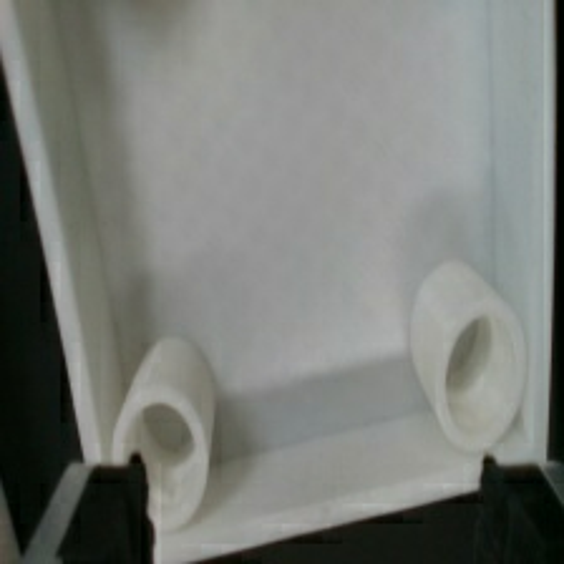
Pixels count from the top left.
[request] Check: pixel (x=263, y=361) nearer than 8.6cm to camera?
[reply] No.
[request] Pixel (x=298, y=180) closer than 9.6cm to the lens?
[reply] No.
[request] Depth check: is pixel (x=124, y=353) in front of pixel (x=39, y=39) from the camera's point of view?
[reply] No.
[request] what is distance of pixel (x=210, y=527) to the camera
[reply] 14.6cm.
